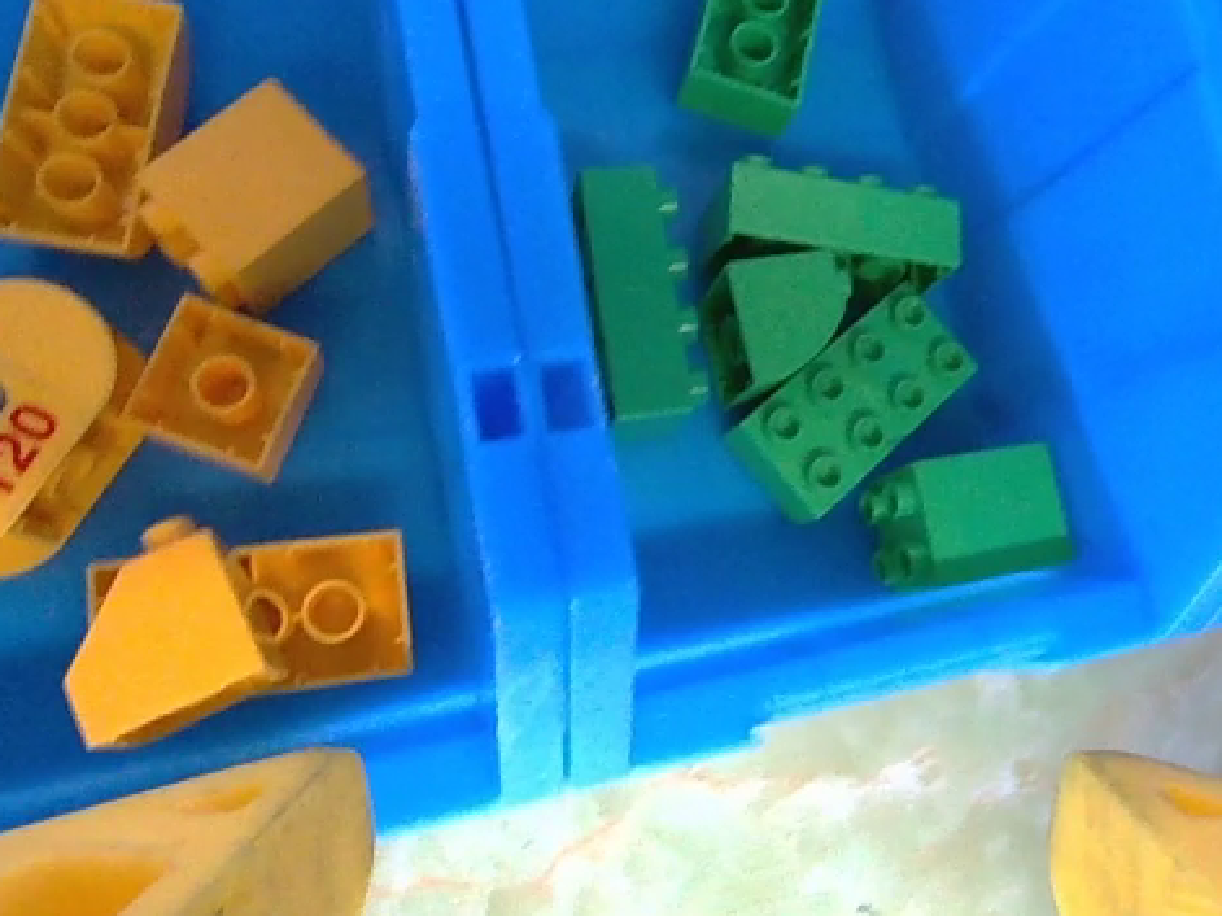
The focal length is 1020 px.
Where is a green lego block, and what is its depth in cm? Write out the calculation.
Pixel: (753, 50)
Edges: (702, 19), (810, 49)
Size in the image = sqrt((810 - 702)**2 + (49 - 19)**2) = 112 px
Real size ~ 3.1 cm
Depth = focal length * real size / size in the image = 1020 * 3.1 / 112 = 28.2 cm
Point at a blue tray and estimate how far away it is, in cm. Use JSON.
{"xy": [1046, 37], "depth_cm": 24.6}
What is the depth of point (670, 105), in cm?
29.2
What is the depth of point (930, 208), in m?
0.27
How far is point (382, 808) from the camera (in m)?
0.19
